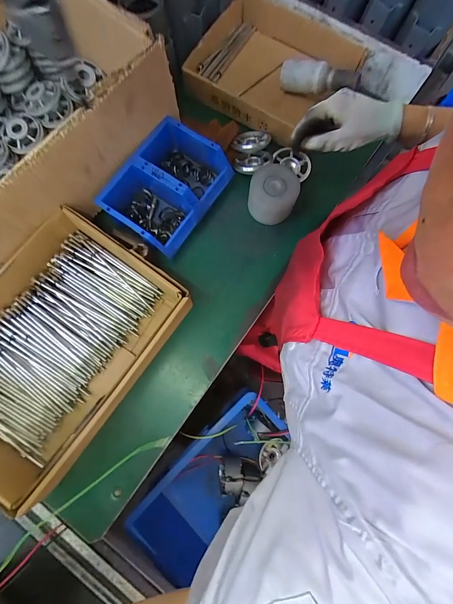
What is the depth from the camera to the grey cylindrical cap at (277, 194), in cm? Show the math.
Edge pixels: (272, 163), (272, 225)
Real size parallel to the image plane ≈ 11.7 cm
Size in the image = 225 - 163 = 62 px
Focal length ≈ 280 px
Depth = focal length · real size / size in the image = 280 · 11.7 / 62 = 52.8 cm
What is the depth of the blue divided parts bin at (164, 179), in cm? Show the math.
Edge pixels: (202, 136), (132, 230)
Real size parallel to the image plane ≈ 22.1 cm
Size in the image = √((202 - 132)² + (230 - 136)²) = 117 px
Depth = focal length · real size / size in the image = 280 · 22.1 / 117 = 52.9 cm
